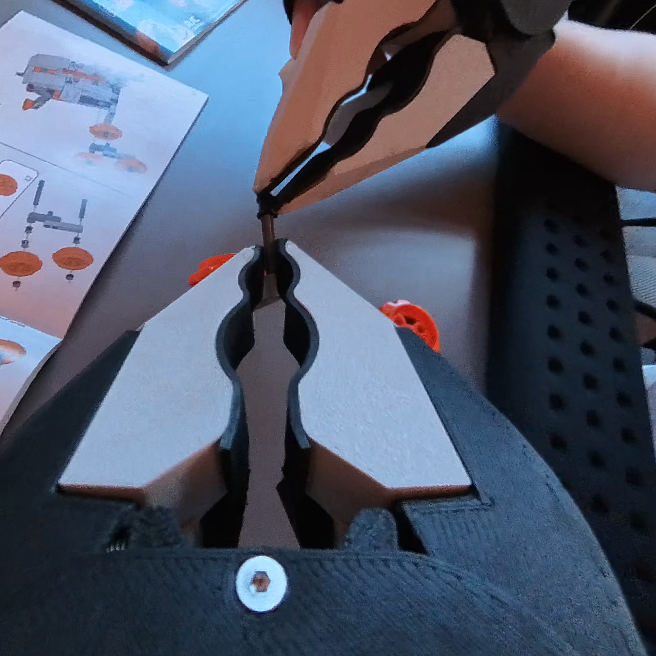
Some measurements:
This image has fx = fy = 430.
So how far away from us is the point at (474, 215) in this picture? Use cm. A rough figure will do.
31 cm.

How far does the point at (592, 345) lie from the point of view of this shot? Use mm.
277 mm.

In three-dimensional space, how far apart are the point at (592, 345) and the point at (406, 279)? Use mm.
114 mm.

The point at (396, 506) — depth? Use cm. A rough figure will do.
7 cm.

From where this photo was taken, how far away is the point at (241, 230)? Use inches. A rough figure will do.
9 in.

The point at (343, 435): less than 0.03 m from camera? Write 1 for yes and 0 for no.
0

